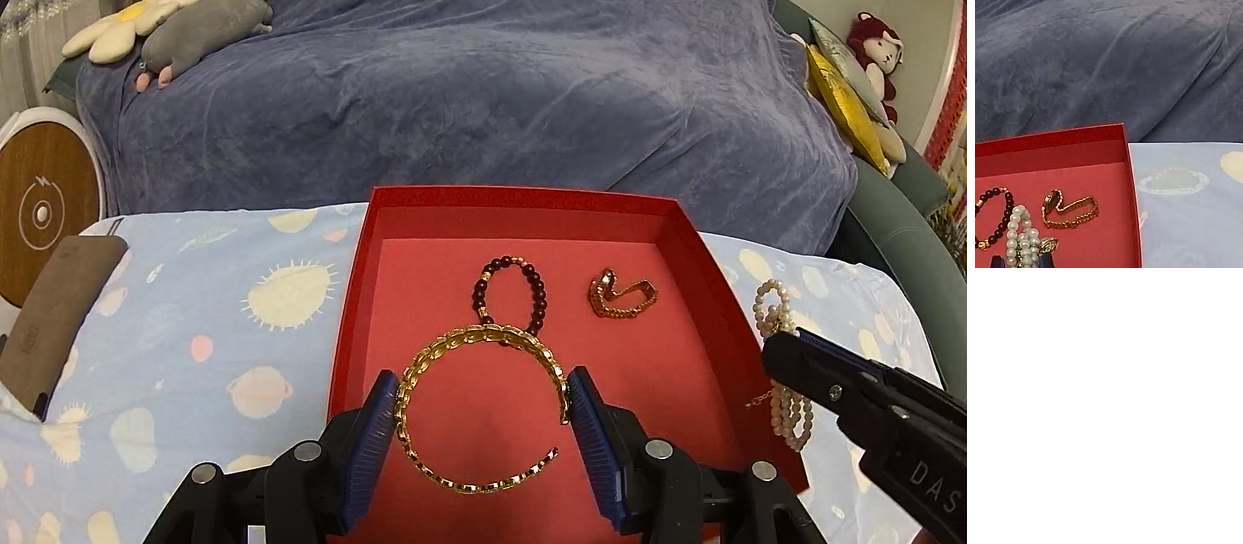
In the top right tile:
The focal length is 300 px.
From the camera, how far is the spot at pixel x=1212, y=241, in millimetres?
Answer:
234 millimetres
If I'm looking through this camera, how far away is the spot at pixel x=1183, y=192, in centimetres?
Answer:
27.8 centimetres
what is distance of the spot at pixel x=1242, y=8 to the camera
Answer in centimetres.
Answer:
72.2 centimetres
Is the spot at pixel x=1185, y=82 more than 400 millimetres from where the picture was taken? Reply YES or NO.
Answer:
YES
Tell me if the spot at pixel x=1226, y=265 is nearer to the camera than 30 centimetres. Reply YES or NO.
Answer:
YES
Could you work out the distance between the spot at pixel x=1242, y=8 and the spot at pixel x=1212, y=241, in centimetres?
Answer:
72.6 centimetres
